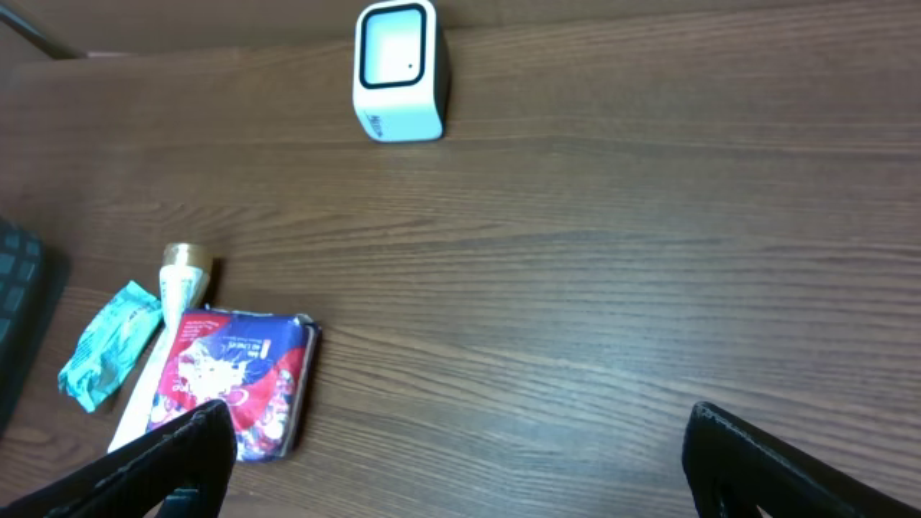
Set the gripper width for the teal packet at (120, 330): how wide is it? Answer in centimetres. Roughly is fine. 7 centimetres
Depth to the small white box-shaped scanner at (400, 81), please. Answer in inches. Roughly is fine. 18 inches
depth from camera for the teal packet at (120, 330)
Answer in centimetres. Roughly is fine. 50 centimetres
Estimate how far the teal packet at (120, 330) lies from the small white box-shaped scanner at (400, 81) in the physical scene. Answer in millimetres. 399 millimetres
